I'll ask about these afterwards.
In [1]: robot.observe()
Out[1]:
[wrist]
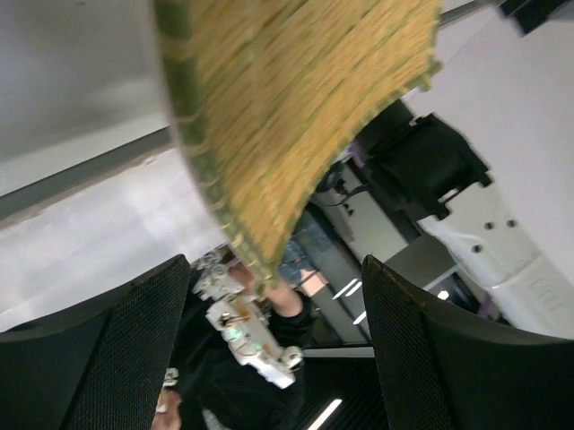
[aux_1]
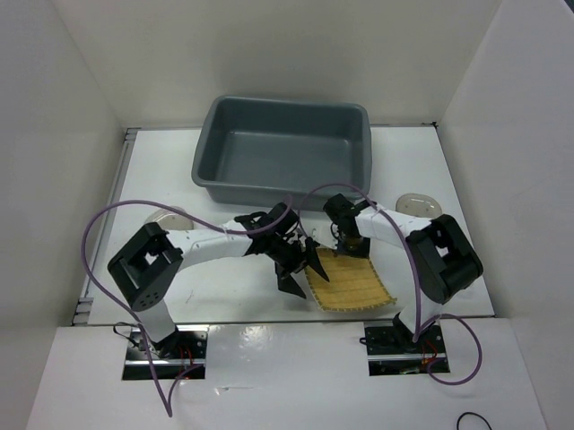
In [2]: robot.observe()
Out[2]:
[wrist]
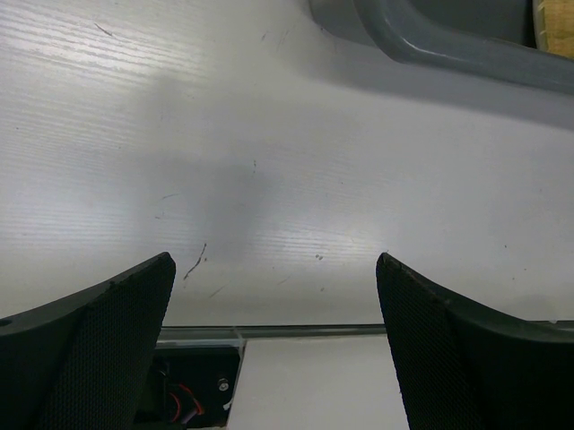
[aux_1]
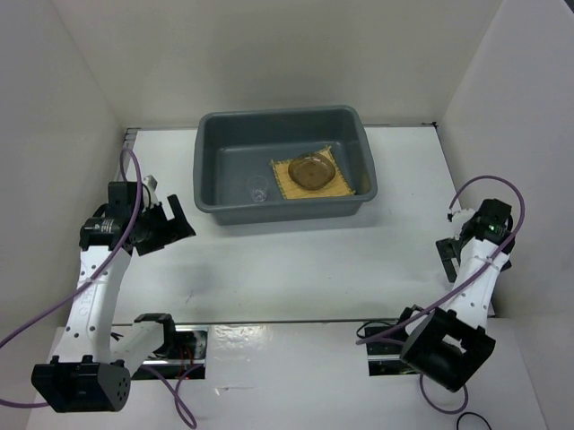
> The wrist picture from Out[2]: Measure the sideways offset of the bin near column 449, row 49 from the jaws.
Right 8.3 centimetres
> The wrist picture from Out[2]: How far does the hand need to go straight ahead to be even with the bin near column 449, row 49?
About 8.9 centimetres
